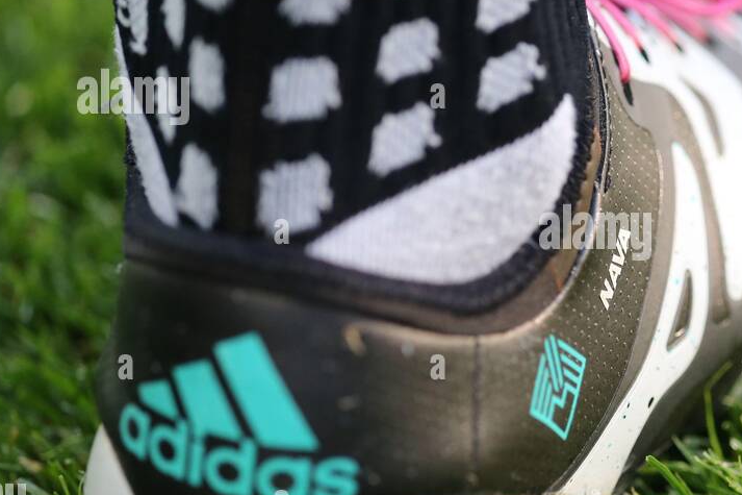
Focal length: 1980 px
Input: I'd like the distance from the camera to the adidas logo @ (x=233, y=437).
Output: approximately 32.9 cm
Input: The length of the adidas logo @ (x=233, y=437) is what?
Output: approximately 3.9 cm
